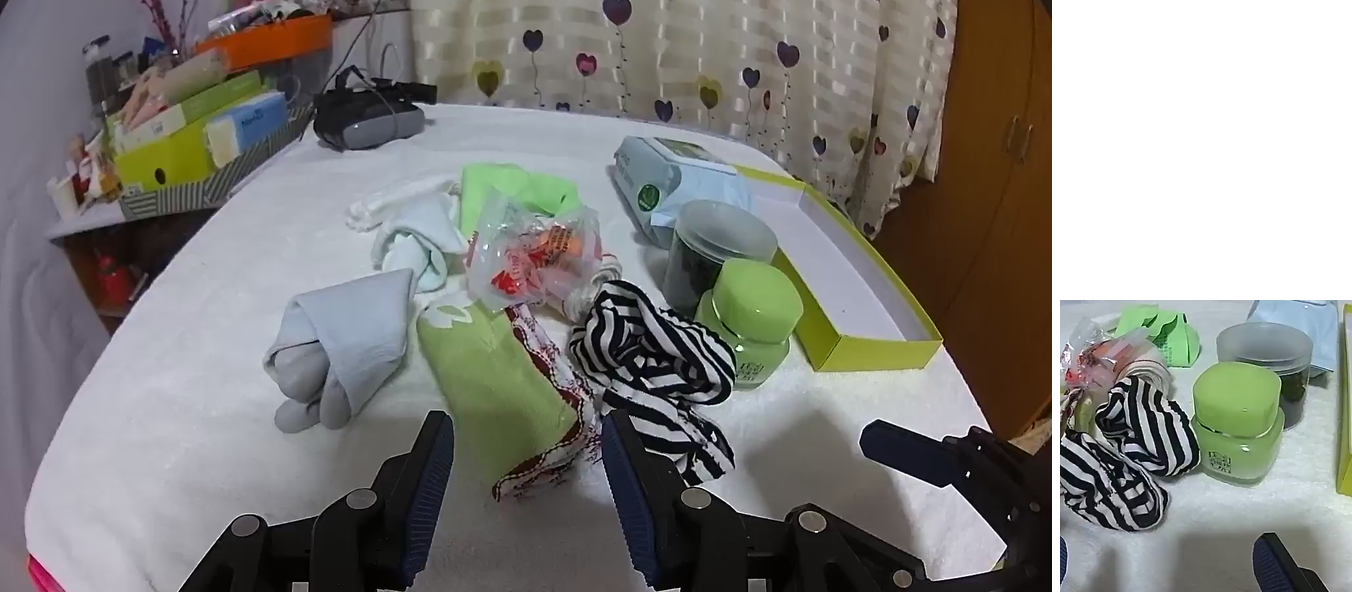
hey which is further back, the green jar located at (1235, 428) or point (1319, 461)
Answer:
Point (1319, 461)
depth of point (1068, 475)
Answer:
16.5 cm
Is point (1098, 551) in excess of 7 cm from the lens? (Y/N)
Answer:
Y
Which is farther out, the striped cloth located at (1127, 459) or point (1188, 354)?
Answer:
Point (1188, 354)
Looking at this photo, what's the depth of point (1310, 424)?
Answer:
24.1 cm
